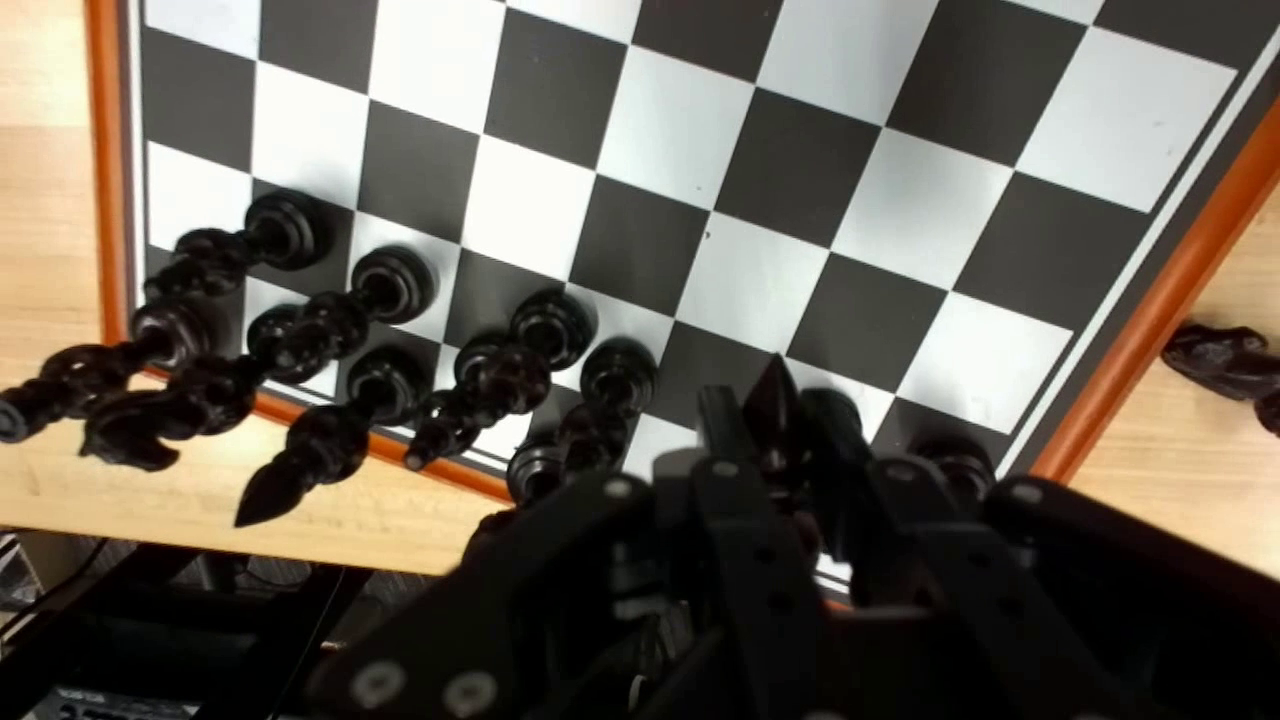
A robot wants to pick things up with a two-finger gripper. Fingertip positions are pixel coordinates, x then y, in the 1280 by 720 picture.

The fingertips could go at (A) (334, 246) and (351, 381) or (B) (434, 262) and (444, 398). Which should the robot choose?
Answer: A

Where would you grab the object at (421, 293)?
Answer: [[287, 239], [395, 391]]

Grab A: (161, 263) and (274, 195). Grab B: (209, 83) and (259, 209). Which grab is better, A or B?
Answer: A

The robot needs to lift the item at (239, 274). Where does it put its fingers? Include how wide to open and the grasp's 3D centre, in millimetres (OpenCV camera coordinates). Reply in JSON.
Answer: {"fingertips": [[203, 198], [254, 309]], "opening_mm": 36, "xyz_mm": [-129, -33, 231]}

